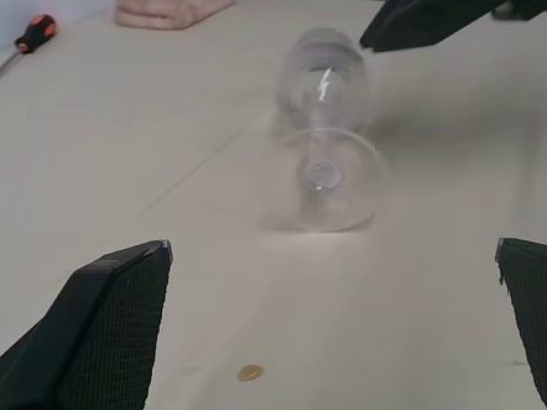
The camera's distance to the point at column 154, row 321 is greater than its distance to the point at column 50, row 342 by 0.028m.
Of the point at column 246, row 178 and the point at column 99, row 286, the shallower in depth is the point at column 99, row 286.
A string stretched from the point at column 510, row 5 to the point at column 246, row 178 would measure 0.184m.
